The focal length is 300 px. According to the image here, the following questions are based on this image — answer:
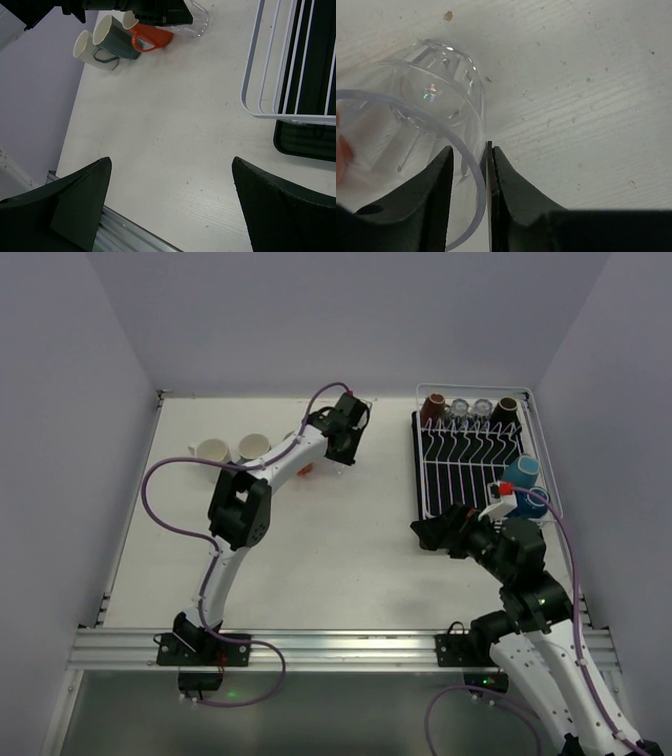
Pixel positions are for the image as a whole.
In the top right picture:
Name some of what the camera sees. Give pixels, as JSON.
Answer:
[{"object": "clear glass", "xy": [413, 118]}]

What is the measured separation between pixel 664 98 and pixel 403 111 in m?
0.17

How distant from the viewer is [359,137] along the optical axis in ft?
0.65

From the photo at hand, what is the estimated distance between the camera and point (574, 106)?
0.20 metres

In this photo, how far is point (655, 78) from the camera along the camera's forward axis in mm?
197

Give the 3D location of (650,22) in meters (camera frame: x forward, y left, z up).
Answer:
(0.185, -0.091, 0.065)

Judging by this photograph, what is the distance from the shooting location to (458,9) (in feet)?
0.58

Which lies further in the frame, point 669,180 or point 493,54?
point 669,180

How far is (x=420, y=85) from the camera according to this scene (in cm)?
17.7

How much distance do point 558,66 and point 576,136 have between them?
0.05 metres

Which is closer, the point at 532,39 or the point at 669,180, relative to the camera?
the point at 532,39

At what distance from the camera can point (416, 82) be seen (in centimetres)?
17.6

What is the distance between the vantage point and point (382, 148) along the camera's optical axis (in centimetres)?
20.4

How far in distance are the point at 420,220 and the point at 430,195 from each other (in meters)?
0.01

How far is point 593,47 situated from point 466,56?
0.08m

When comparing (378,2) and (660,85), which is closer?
(378,2)

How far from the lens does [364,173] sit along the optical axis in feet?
0.69

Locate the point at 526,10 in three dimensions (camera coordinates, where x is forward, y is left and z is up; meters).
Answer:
(0.179, -0.014, 0.071)
